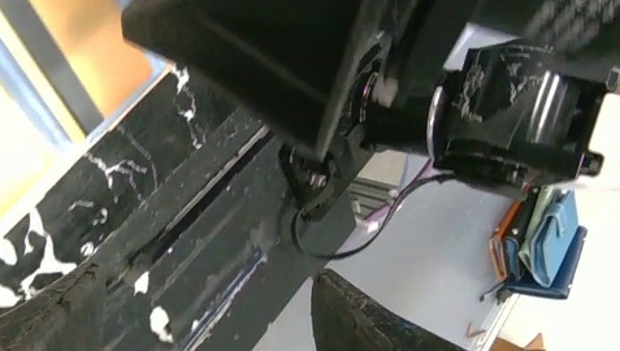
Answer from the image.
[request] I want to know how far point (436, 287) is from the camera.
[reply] Its depth is about 63.5 cm.
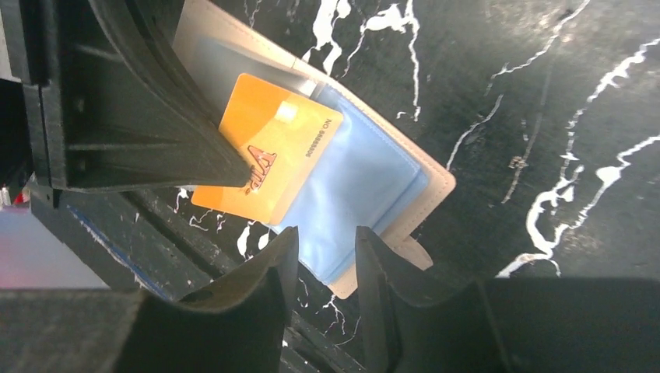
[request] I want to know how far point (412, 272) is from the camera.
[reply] Its depth is about 9.0 cm.
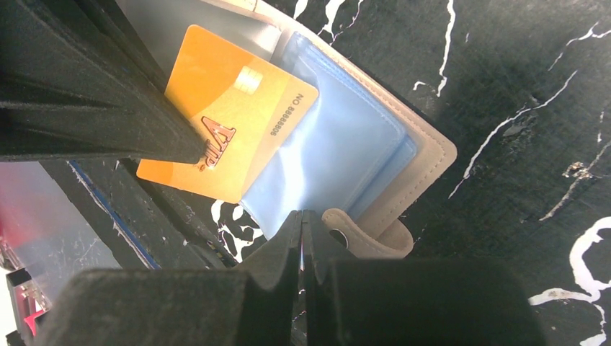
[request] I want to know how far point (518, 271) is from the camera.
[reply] Its depth is about 11.4 cm.
